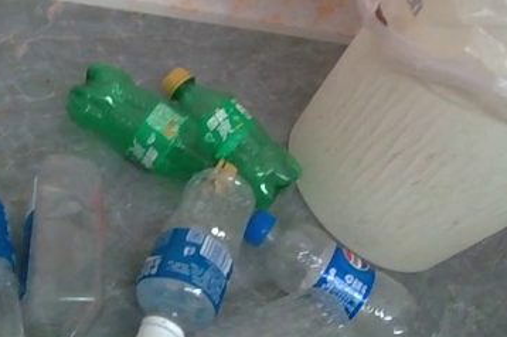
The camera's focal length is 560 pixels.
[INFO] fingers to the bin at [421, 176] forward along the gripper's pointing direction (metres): 0.325
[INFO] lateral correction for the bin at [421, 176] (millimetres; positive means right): 157
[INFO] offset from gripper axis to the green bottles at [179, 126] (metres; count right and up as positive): [-0.049, -0.166]
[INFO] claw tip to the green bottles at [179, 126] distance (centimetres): 39.3
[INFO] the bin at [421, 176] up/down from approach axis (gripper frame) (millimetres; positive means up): -197
